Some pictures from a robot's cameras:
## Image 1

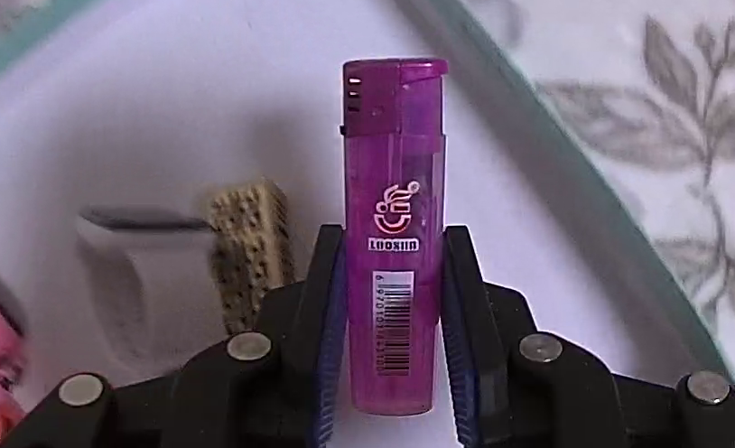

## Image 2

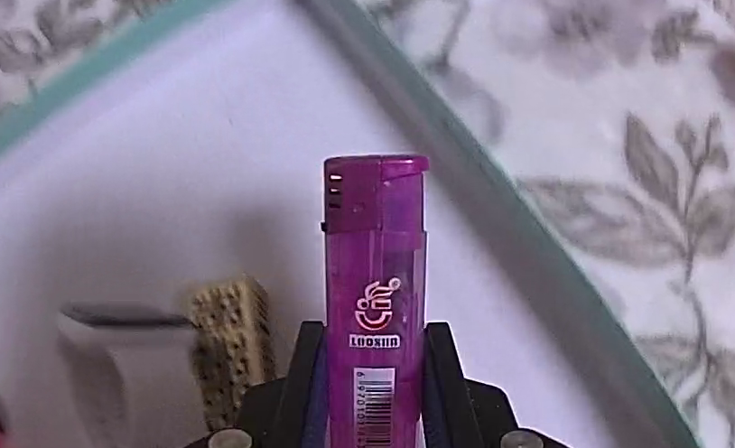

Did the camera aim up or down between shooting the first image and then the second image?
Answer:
up
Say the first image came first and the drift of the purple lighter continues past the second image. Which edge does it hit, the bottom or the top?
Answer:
the bottom
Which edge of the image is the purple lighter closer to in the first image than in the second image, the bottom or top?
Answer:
top
